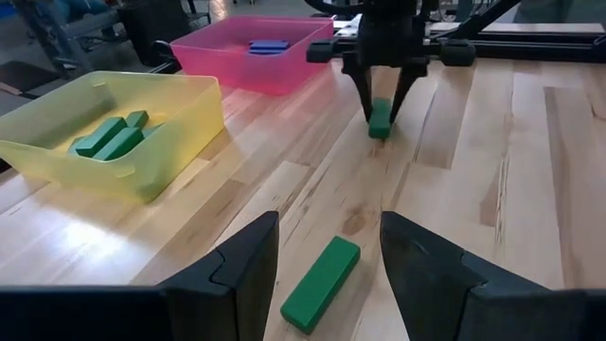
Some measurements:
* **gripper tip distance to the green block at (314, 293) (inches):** 5.1
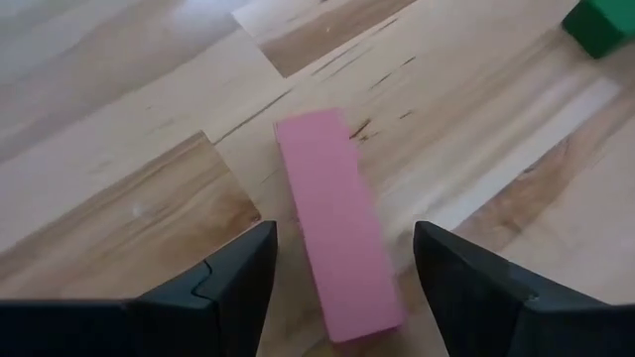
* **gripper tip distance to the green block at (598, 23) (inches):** 5.5
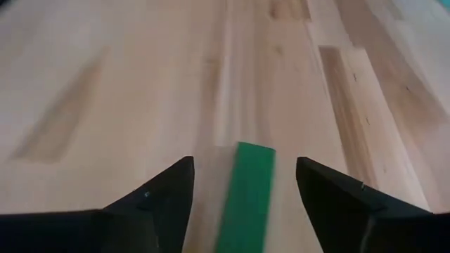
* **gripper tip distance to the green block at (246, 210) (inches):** 1.0
